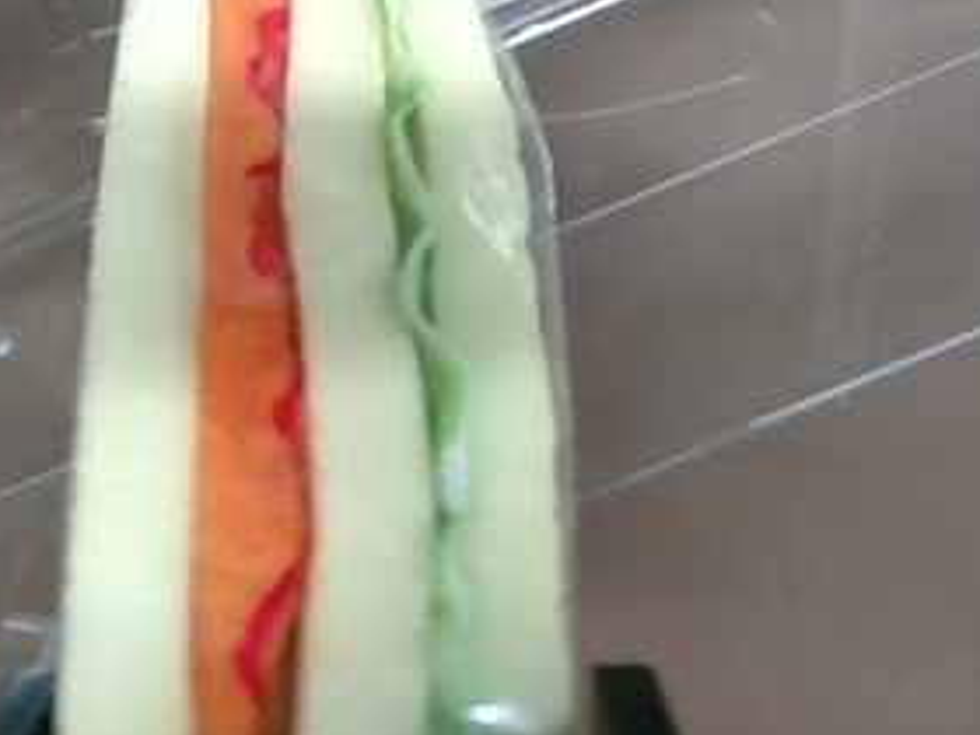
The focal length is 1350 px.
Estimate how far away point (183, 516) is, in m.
0.14
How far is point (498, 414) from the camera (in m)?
0.14
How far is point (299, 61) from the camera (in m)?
0.16
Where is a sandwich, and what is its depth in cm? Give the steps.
Location: (316, 572)
Edge pixels: (75, 481), (561, 481)
Apparent size = 561 − 75 = 486 px
Real size ≈ 5.0 cm
Distance = focal length × real size ÷ apparent size = 1350 × 5.0 ÷ 486 = 13.9 cm
